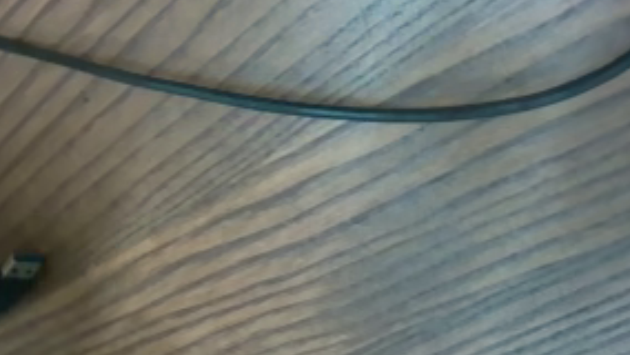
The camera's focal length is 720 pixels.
From this vantage point, how far off is the spot at pixel [58, 234]? Roughly is fine. about 283 mm
From this vantage point, how far off is the spot at pixel [69, 265]? Roughly is fine. about 286 mm
From this vantage point, how far off is the spot at pixel [340, 78]? Roughly is fine. about 227 mm
From this vantage point, how far off is the spot at pixel [624, 347]? Roughly is fine. about 220 mm
